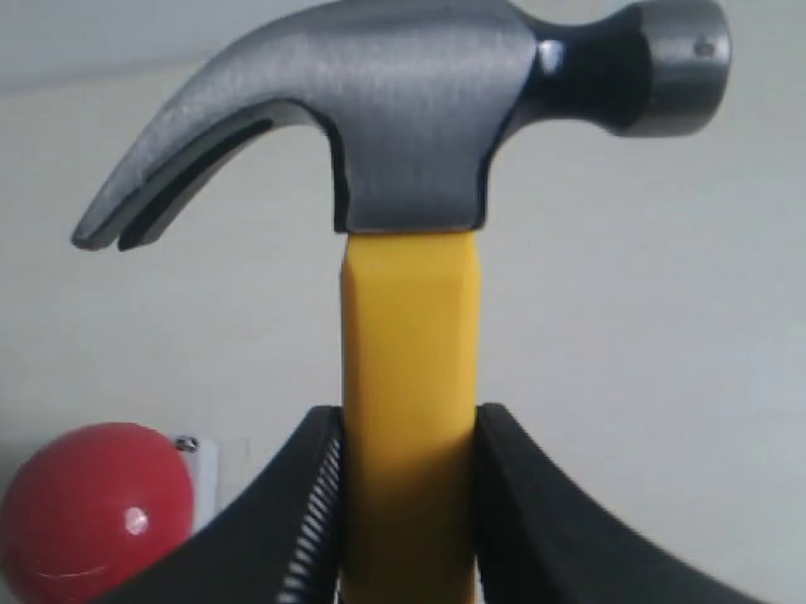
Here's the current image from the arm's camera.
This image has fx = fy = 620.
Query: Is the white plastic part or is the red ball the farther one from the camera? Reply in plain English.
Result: Ranking the white plastic part and the red ball by depth, the farther comes out as the white plastic part.
